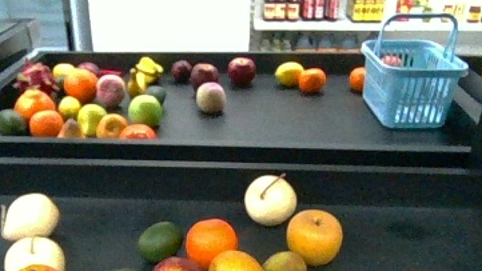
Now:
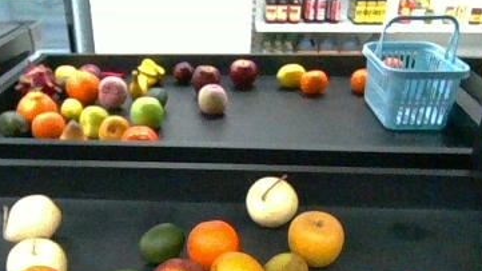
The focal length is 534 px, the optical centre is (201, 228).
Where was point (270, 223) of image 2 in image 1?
[268, 222]
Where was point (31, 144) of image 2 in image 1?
[29, 143]
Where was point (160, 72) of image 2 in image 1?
[159, 70]
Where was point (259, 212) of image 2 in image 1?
[258, 211]
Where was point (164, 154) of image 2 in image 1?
[163, 152]
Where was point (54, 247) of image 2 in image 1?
[52, 246]
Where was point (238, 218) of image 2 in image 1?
[236, 216]
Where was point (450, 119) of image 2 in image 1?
[448, 117]
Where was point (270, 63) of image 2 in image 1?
[268, 61]
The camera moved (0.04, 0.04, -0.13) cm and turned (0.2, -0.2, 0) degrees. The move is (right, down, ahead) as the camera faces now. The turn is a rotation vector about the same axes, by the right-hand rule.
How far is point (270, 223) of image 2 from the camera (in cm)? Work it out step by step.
In image 1: (268, 222)
Lens distortion: small
With the camera's turn undone = (268, 222) rotated by (-0.2, 0.2, 0) degrees = (270, 224)
Shift in y = 224 - 223 = 1 px, too small to triangulate
Depth by eye ≈ 90.9 cm
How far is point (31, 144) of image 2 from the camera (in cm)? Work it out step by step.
In image 1: (29, 143)
Lens distortion: small
With the camera's turn undone = (29, 143) rotated by (-0.2, 0.2, 0) degrees = (31, 145)
Shift in y = 145 - 144 = 1 px, too small to triangulate
Depth by eye ≈ 108.5 cm
